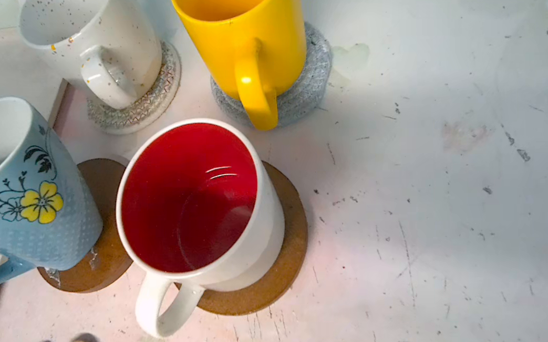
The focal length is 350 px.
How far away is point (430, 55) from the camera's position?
11.63 inches

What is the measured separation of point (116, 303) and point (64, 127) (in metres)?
0.18

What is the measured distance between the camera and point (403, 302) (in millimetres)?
239

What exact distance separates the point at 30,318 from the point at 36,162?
0.17m

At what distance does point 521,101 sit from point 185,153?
0.23m

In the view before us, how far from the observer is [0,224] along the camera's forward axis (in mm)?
172

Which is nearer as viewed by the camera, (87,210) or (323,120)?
(87,210)

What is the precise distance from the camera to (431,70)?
0.29 metres

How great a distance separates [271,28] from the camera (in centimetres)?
22.2

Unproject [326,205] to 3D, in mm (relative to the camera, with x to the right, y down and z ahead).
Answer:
(35, 24, 268)

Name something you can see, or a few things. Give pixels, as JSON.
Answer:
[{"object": "brown disc coaster", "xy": [86, 265]}]

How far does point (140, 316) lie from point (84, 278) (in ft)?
0.36

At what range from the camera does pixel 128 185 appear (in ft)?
0.65

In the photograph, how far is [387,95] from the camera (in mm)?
290

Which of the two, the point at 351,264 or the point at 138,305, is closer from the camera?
the point at 138,305

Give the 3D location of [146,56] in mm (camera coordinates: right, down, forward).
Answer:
(-111, -93, 292)

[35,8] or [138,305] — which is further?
[35,8]

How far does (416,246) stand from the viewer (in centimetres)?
25.0
